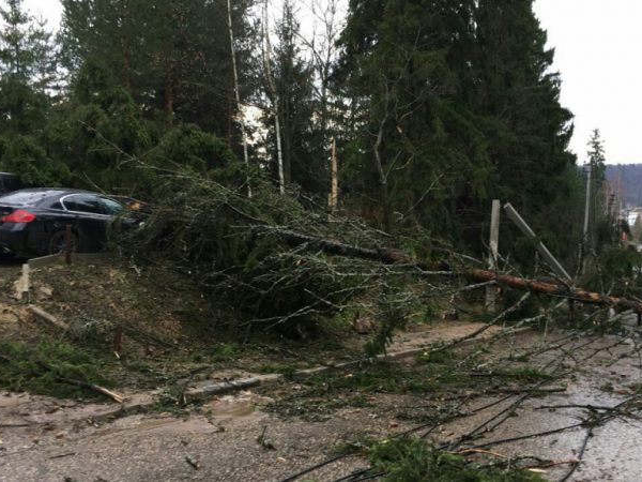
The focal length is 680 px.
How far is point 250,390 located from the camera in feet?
25.4

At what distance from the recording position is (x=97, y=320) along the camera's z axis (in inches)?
347

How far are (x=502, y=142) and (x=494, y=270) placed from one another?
45.0 ft

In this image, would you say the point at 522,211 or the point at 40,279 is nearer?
the point at 40,279

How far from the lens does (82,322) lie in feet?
28.1

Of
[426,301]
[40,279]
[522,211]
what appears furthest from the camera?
[522,211]

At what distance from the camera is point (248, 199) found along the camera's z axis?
9408 millimetres

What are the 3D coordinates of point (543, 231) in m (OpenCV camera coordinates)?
(6.44, -0.26, 19.63)

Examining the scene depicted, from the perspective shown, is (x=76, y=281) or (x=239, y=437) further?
(x=76, y=281)

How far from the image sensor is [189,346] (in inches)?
369

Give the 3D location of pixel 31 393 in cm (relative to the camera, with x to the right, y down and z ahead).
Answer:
(-289, 152, 680)

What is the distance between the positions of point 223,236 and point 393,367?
293cm

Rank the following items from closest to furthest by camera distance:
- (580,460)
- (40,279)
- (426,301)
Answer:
1. (580,460)
2. (426,301)
3. (40,279)

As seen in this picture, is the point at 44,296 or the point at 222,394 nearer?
the point at 222,394

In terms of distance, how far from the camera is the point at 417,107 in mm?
16868

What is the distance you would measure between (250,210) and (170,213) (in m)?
1.21

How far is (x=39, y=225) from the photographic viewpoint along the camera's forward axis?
11.1 metres

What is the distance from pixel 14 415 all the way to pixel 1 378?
96 centimetres

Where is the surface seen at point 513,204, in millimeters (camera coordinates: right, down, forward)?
(5955, -1144, 20975)

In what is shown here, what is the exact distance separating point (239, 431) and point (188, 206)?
4.05 metres

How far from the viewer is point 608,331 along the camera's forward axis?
229 inches

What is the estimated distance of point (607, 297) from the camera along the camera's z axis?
5.70m

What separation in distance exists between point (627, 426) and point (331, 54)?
62.5 ft
